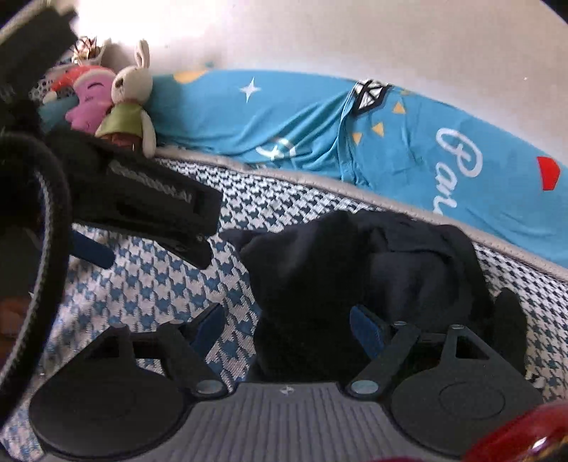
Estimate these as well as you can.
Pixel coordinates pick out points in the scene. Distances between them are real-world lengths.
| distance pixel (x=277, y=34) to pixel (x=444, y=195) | 0.412 m |
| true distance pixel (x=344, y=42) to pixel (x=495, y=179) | 0.330 m |
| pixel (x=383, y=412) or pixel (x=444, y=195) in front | pixel (x=383, y=412) |
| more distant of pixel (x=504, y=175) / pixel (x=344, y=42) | pixel (x=344, y=42) |
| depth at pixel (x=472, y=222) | 0.306 m |
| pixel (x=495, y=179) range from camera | 0.276 m |
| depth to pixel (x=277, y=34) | 0.384 m |
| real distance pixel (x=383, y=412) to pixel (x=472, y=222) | 0.367 m |
